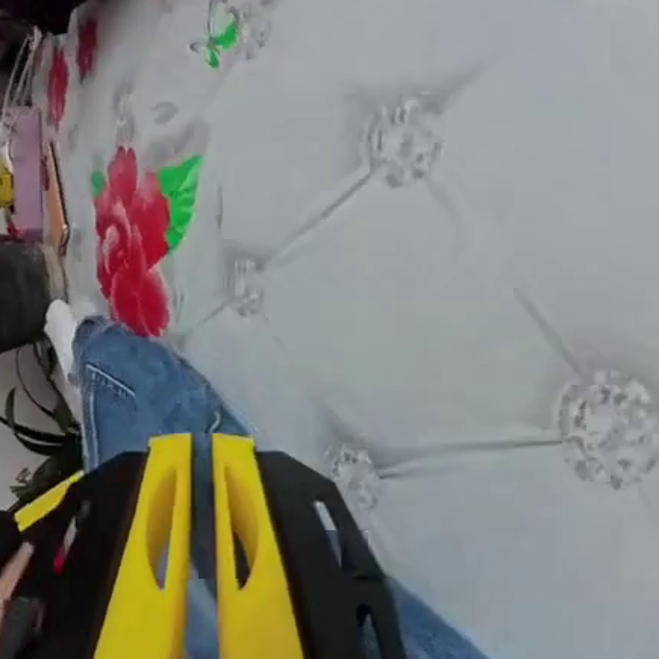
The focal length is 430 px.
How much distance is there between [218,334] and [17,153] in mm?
609

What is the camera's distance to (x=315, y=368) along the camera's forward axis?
19.0cm

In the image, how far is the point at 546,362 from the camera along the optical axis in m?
0.122

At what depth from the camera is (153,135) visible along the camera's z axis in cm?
27.5

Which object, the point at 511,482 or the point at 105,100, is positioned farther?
the point at 105,100

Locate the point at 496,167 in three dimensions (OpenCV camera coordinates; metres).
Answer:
(0.051, -0.049, 0.126)

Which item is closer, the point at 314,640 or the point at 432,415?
the point at 314,640

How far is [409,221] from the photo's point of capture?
0.151m

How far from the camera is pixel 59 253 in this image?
514 millimetres

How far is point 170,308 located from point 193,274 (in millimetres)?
42

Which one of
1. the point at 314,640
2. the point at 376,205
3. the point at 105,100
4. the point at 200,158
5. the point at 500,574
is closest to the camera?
the point at 314,640

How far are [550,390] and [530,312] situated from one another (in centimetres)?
2.2

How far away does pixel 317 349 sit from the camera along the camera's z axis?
0.616 feet

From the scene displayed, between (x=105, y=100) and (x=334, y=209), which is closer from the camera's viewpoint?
(x=334, y=209)

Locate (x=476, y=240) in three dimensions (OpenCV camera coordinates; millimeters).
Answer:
(46, -28, 134)

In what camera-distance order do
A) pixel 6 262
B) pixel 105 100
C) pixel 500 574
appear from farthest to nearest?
pixel 6 262, pixel 105 100, pixel 500 574

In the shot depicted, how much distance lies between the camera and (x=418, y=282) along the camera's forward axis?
0.495 ft

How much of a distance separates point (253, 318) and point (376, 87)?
0.122 meters

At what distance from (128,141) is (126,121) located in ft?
0.060

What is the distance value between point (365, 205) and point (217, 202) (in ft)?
0.334

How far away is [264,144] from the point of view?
0.650ft

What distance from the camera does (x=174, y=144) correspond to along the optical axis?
0.845ft

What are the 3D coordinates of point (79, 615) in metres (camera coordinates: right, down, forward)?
(-0.039, 0.047, 0.051)
